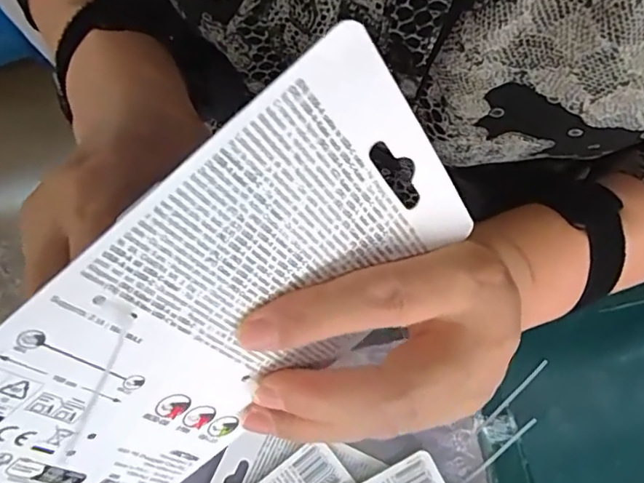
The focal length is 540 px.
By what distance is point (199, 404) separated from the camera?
0.187 meters

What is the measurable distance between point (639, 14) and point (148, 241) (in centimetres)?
17.3

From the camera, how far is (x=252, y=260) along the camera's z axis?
0.157 m

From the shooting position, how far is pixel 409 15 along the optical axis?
212mm

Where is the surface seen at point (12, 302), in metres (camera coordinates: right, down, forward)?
(-0.646, 0.127, 1.136)

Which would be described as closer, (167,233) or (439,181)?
(167,233)

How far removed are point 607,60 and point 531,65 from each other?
26 mm

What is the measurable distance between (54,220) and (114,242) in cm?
5.2

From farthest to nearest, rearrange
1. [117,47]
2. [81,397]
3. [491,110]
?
[117,47]
[491,110]
[81,397]

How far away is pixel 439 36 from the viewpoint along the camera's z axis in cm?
20.9

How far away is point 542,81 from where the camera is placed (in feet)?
0.687

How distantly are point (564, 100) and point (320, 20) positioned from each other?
0.101 metres

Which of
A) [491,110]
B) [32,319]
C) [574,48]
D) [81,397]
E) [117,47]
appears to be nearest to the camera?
[32,319]

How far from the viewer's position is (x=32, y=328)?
141 millimetres

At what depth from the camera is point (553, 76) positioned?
206 millimetres

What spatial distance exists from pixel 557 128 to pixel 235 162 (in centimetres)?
15.3

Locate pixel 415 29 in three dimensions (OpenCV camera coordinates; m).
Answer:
(0.037, -0.083, 0.212)

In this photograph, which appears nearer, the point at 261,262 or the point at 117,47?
the point at 261,262

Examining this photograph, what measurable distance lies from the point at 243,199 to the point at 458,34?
0.116 metres

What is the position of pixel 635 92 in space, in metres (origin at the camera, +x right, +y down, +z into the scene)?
(0.118, -0.056, 0.201)

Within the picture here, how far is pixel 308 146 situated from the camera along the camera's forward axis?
143 mm

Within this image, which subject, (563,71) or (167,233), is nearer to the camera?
(167,233)

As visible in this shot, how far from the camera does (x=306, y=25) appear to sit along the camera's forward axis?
21.7cm
